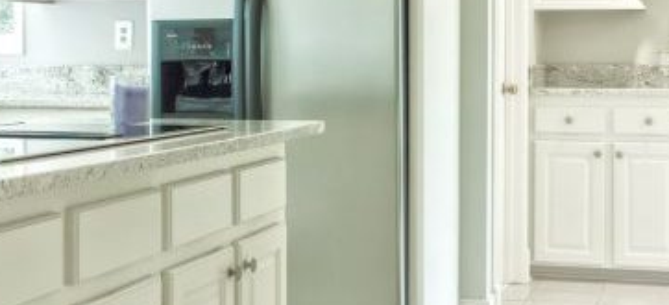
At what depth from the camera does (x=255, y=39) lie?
167 inches

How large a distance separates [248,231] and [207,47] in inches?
61.3

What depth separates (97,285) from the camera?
2.17m

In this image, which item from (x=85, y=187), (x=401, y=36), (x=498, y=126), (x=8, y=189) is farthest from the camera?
(x=498, y=126)

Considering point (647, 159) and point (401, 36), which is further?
point (647, 159)

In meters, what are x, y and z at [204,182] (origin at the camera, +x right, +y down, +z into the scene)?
(-0.26, 0.06, 2.64)

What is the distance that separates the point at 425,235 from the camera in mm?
4373

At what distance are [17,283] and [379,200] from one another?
8.05 feet

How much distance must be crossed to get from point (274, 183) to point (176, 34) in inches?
56.7

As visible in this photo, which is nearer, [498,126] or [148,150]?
[148,150]

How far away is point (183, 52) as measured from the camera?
173 inches

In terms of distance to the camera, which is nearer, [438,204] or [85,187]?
[85,187]

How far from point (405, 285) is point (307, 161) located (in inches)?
20.3

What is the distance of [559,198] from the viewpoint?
6197mm

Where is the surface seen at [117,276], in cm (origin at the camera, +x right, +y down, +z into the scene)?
(-37, 21, 225)

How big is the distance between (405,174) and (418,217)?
15 centimetres

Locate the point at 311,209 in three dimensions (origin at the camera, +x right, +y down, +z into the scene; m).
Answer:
(-0.08, 0.19, 4.30)

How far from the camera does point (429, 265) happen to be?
4438mm

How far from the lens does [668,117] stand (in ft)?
19.8

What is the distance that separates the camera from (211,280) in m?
2.69

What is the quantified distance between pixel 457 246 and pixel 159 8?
1459 mm

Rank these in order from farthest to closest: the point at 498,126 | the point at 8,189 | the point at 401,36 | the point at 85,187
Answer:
the point at 498,126, the point at 401,36, the point at 85,187, the point at 8,189

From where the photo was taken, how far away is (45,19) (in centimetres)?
562
